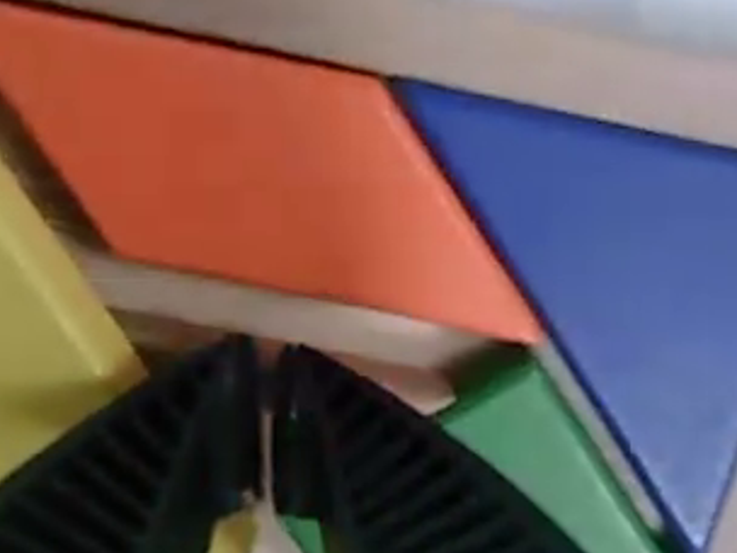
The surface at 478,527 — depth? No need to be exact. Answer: 0.10 m
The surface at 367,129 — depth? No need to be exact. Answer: 0.13 m
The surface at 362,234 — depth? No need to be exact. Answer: 0.13 m
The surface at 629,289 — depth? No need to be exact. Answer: 0.14 m
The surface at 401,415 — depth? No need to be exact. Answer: 0.12 m
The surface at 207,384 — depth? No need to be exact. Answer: 0.12 m
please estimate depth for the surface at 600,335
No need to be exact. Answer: 0.14 m
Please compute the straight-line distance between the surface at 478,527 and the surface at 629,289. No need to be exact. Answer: 0.05 m
